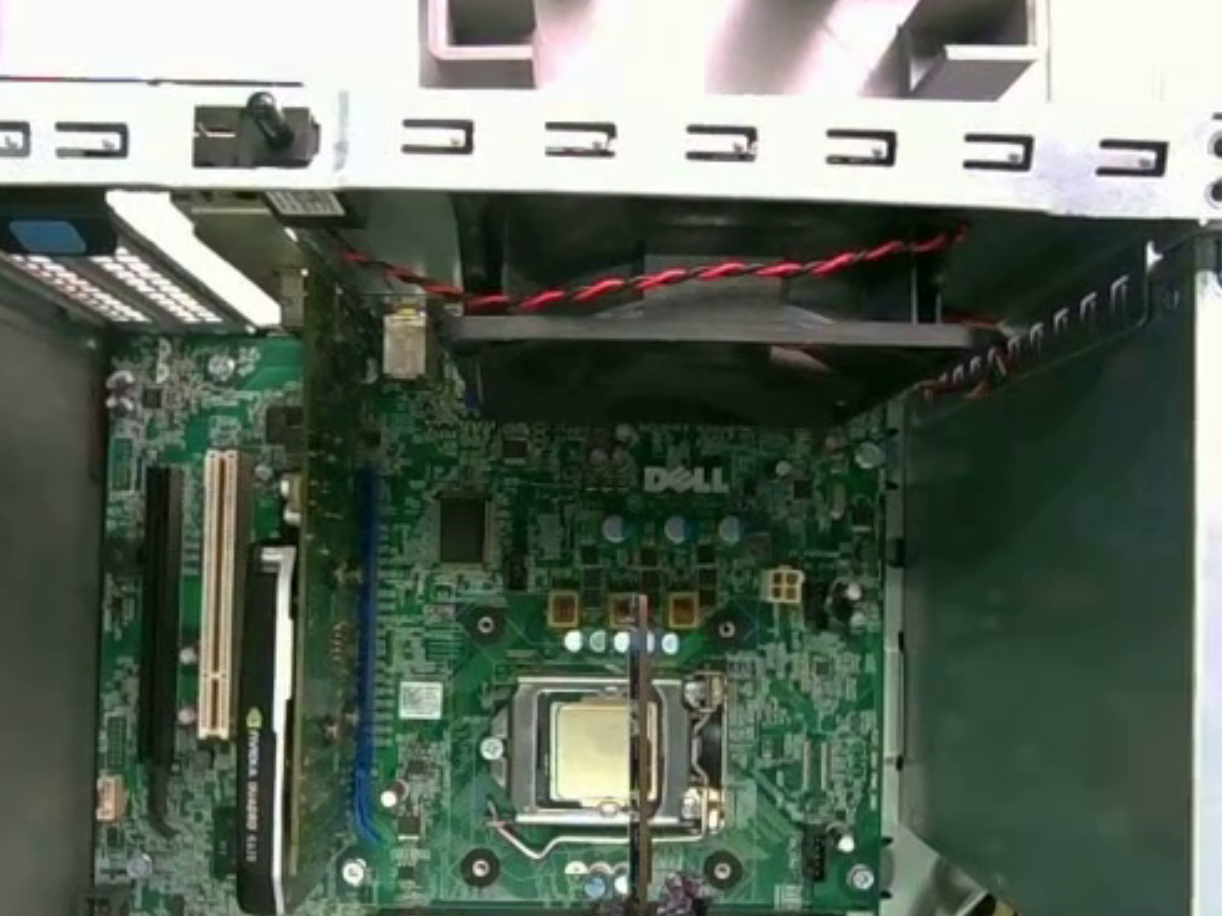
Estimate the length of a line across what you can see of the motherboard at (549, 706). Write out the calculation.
True span ≈ 24.3 cm
Opposite edges: (99, 700), (881, 711)
Apparent span = √((881 - 99)² + (711 - 700)²) = 782 px
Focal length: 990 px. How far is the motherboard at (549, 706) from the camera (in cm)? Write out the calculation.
Distance from the camera = focal length × true span / apparent span = 990 × 24.3 / 782 = 30.8 cm
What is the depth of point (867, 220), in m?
0.165
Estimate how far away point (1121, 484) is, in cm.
19.1
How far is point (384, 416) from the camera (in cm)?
30.8
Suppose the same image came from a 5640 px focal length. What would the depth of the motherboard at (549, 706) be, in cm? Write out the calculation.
Distance from the camera = focal length × true span / apparent span = 5640 × 24.3 / 782 = 175.3 cm
